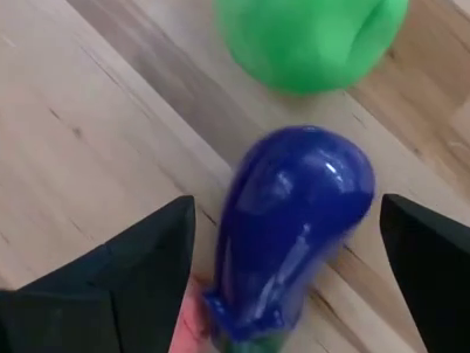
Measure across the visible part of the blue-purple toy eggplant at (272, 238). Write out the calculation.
Physical size ~ 2.8 cm
Opposite edges: (224, 208), (317, 267)
Size in the image = sqrt((317 - 224)**2 + (267 - 208)**2) = 110 px
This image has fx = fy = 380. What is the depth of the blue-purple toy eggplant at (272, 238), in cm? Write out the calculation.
Distance = focal length * physical size / size in the image = 380 * 2.8 / 110 = 9.7 cm
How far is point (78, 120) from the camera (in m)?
0.137
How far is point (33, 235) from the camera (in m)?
0.137
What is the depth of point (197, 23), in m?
0.132
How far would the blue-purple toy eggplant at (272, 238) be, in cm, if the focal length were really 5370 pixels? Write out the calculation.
Distance = focal length * physical size / size in the image = 5370 * 2.8 / 110 = 136.7 cm
